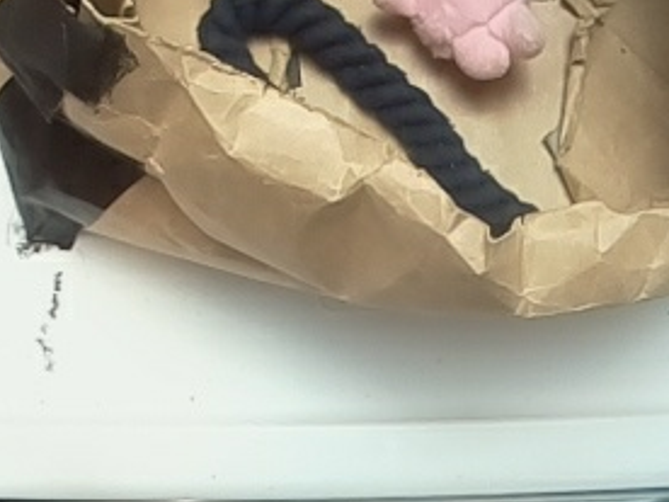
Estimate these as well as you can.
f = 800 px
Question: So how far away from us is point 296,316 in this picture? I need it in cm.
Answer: I'd estimate 29.4 cm.

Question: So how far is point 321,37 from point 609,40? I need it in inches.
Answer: Approximately 4.3 in.

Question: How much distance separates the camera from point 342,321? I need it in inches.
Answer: The depth is 11.6 in.

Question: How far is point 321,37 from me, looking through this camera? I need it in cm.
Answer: About 28.4 cm.

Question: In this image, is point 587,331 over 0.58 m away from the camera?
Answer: no

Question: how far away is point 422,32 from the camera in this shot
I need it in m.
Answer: Maybe 0.294 m.

